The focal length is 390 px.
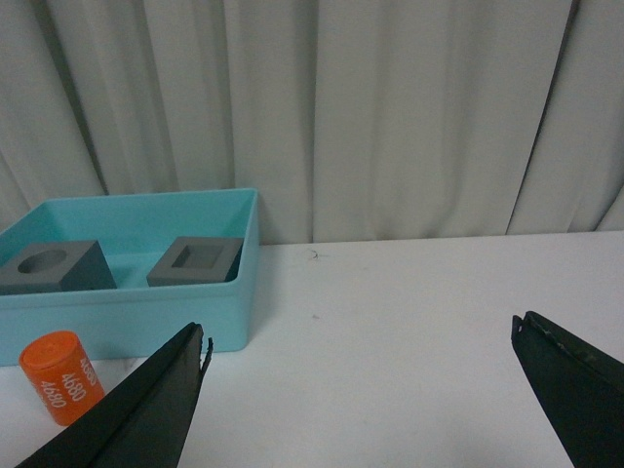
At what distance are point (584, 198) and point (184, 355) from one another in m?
0.686

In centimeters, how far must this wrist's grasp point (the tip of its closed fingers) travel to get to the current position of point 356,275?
45.9

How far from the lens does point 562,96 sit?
49.4 centimetres

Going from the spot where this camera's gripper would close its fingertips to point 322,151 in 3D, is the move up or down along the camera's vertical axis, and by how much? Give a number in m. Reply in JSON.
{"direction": "up", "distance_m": 0.142}

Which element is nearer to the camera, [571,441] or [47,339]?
[571,441]

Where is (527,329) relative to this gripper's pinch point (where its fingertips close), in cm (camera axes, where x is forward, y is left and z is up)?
(-0.5, -4.6, 0.0)

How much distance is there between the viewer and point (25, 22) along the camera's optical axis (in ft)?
1.477

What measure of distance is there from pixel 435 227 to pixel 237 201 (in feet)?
1.045

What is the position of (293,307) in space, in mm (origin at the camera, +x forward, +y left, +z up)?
(500, 25, -89)

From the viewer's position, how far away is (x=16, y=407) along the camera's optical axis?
380 millimetres

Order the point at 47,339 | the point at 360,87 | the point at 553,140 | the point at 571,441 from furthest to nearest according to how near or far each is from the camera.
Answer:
the point at 553,140, the point at 360,87, the point at 47,339, the point at 571,441

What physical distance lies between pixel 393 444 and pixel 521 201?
1.410 feet

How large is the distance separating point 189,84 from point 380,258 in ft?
1.177

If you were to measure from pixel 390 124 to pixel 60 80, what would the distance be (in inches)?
17.17

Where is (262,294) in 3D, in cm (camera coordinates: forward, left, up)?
(52.2, 6.8, -7.6)

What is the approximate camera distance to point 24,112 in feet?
1.634

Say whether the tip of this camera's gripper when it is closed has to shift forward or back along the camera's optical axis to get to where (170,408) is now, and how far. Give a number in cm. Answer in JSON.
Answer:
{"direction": "back", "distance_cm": 1.9}

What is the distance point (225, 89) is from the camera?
1.656ft

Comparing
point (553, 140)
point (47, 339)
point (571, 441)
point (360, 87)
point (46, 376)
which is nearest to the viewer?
point (571, 441)

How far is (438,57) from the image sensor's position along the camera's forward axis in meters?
0.483

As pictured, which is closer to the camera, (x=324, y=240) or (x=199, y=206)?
(x=199, y=206)

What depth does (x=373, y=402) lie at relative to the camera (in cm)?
37.8

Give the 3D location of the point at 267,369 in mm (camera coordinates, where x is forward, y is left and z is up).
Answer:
(416, 49, -140)

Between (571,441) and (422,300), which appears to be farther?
(422,300)

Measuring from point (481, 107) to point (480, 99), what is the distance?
0.034 ft

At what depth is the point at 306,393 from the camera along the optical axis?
1.274 feet

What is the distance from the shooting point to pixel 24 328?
393 millimetres
